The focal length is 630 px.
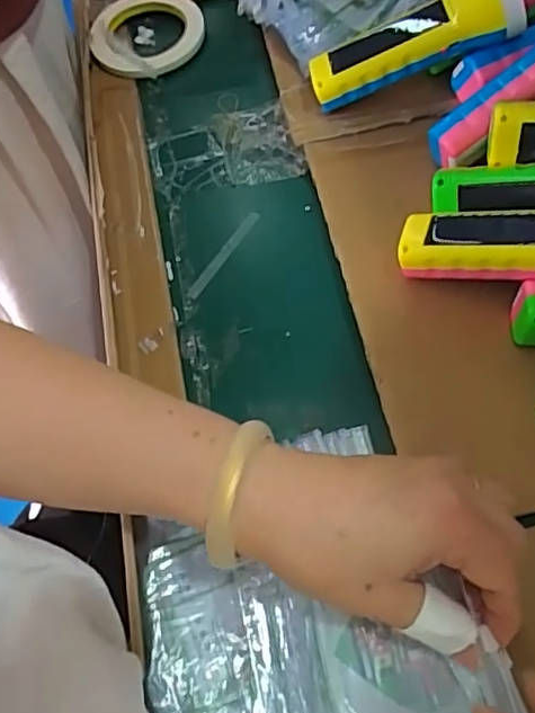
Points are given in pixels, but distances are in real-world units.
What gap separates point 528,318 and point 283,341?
0.164m

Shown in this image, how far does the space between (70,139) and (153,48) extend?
19.0 centimetres

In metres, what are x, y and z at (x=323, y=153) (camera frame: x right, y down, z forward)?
(0.045, -0.162, 0.496)

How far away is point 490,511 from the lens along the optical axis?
25.7cm

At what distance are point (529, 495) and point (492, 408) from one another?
0.176 feet

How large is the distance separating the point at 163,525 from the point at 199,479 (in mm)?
108

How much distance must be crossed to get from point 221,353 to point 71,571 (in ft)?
0.587

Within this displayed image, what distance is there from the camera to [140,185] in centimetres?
52.7

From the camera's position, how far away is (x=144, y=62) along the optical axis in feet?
1.928

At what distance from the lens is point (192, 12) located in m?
0.599

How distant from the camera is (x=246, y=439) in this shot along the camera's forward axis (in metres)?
0.288

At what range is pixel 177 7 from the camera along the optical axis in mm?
600

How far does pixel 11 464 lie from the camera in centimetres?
29.2

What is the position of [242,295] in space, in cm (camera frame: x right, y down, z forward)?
(-1.8, -4.6, 46.9)

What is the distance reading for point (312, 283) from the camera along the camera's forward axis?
1.507 ft

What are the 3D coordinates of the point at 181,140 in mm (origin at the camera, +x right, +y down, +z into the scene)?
(-74, -189, 548)

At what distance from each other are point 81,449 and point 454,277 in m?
0.258

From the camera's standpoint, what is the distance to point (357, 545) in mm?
253

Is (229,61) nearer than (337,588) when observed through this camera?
No

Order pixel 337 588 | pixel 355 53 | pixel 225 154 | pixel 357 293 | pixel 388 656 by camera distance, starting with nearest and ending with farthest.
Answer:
pixel 337 588
pixel 388 656
pixel 357 293
pixel 355 53
pixel 225 154

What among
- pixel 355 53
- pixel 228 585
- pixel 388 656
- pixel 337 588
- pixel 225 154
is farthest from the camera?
pixel 225 154

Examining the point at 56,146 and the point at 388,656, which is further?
the point at 56,146
